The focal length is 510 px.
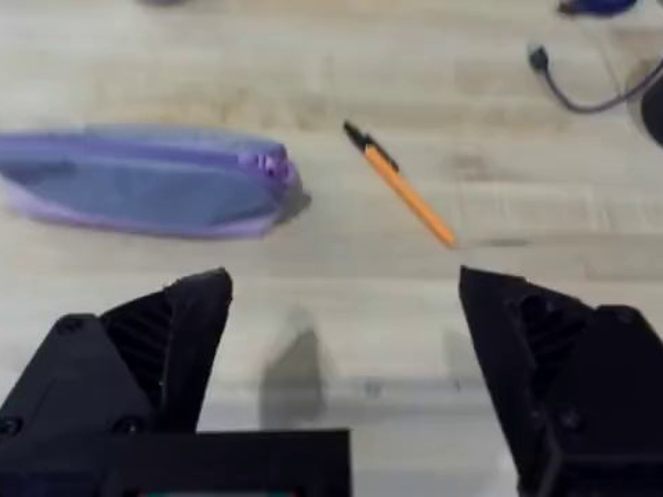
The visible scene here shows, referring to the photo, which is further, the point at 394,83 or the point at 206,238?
the point at 394,83

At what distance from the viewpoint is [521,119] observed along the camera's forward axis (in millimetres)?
467

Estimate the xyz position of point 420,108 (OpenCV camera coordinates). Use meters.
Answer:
(0.083, -0.130, 0.466)

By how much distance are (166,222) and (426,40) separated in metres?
0.30

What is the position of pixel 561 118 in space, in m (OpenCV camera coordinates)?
(0.217, -0.123, 0.470)

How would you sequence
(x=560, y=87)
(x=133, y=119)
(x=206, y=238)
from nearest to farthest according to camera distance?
(x=206, y=238), (x=133, y=119), (x=560, y=87)

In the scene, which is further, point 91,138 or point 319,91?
point 319,91

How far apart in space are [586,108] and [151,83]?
407mm

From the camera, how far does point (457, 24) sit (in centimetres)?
50.0

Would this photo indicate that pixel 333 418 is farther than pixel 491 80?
No

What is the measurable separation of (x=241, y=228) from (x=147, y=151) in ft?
0.31

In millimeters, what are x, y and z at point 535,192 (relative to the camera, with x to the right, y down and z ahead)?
(180, -50, 443)

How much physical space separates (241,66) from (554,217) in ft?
1.03

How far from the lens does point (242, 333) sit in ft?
1.30

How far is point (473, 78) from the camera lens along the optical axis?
479 millimetres

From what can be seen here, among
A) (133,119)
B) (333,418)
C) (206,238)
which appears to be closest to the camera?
(333,418)

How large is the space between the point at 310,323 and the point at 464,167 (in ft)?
0.64

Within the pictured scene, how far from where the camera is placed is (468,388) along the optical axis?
0.39 meters

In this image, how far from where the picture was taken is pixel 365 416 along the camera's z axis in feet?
1.25

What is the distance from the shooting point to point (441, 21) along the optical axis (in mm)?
500

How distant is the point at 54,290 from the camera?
0.40 meters

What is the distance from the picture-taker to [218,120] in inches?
17.79

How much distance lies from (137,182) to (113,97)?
0.15 metres
